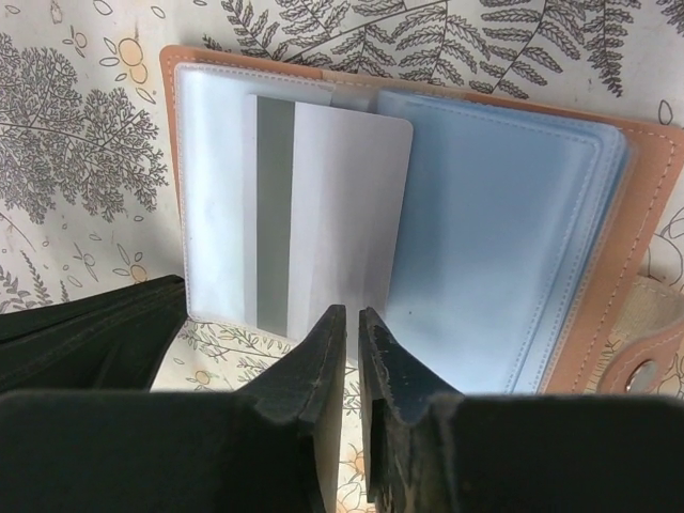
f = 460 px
From where this photo was taken, how far away is pixel (413, 208) in cm? Answer: It's about 13.6cm away.
What is the distance between the camera and pixel (356, 173) in cm? Answer: Close to 13.5cm.
Estimate how far from the lens pixel (283, 329) is. Use cm. Answer: Somewhere near 17.0cm.
What's the z-distance of pixel (426, 142) from the camera in cm? Answer: That's 12.8cm.
depth of pixel (188, 359)
Use cm. Answer: Around 22.7cm.
How far do you reckon pixel (356, 173) is from pixel (277, 46) in cm? Answer: Approximately 5.2cm.
